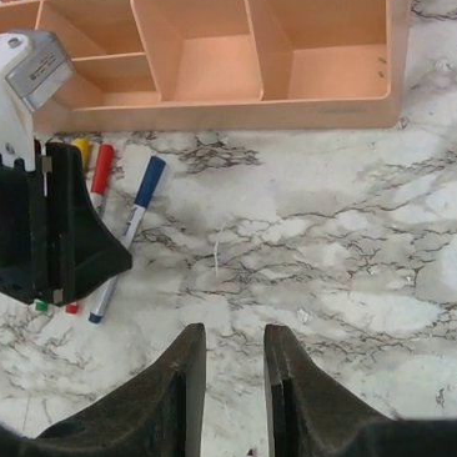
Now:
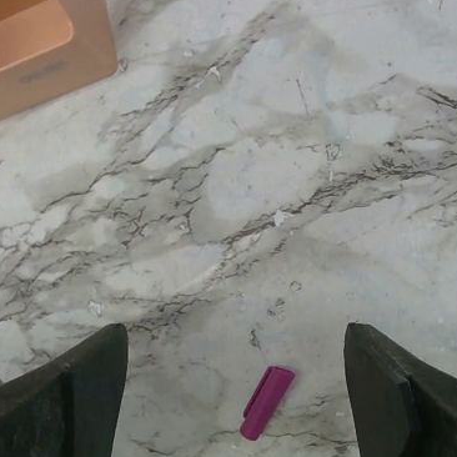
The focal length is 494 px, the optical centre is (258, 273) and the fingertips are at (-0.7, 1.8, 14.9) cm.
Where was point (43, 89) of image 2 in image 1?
[326, 120]
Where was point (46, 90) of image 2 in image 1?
[328, 121]
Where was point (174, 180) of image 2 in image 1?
[415, 237]
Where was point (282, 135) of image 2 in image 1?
out of view
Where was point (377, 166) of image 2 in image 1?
out of view
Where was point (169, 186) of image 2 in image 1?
[408, 240]
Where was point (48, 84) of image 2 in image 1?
[334, 118]
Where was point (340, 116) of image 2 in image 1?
out of view
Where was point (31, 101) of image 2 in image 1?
[308, 124]
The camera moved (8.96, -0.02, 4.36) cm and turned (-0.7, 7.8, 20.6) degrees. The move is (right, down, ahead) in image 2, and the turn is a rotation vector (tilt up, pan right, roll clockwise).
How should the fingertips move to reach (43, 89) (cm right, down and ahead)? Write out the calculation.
Match in image 1: (326, 120)
Lens distortion: small
Corrected for the turn = (326, 120) rotated by (0.7, -7.8, -20.6) degrees = (201, 112)
Shift in x = 201 - 43 = 158 px
Pixels from centre = 201 - 258 = -57 px
Depth = (focal length * move right - pixels from centre * move ahead) / shift = (494 * 8.96 - (-57) * 4.36) / 158 = (4426.24 - (-248.52)) / 158 = 4674.76 / 158 = 29.6 cm
Right of the camera ~ -13.1 cm
Down from the camera ~ -11.2 cm
Offset = (right, down, depth) - fingertips = (-13.1, -11.2, 29.6) - (-0.7, 1.8, 14.9) = (-12.4, -13.0, 14.7) cm
Between the fingers? no
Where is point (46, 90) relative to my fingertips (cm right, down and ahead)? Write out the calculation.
Match in image 1: (328, 121)
Lens distortion: small
Corrected for the turn = (328, 121) rotated by (0.7, -7.8, -20.6) degrees = (203, 112)
Shift in x = 203 - 46 = 157 px
Pixels from centre = 203 - 258 = -55 px
Depth = (focal length * move right - pixels from centre * move ahead) / shift = (494 * 8.96 - (-55) * 4.36) / 157 = (4426.24 - (-239.8)) / 157 = 4666.04 / 157 = 29.7 cm
Right of the camera ~ -12.9 cm
Down from the camera ~ -11.1 cm
Offset = (right, down, depth) - fingertips = (-12.9, -11.1, 29.7) - (-0.7, 1.8, 14.9) = (-12.2, -12.9, 14.8) cm
Between the fingers? no
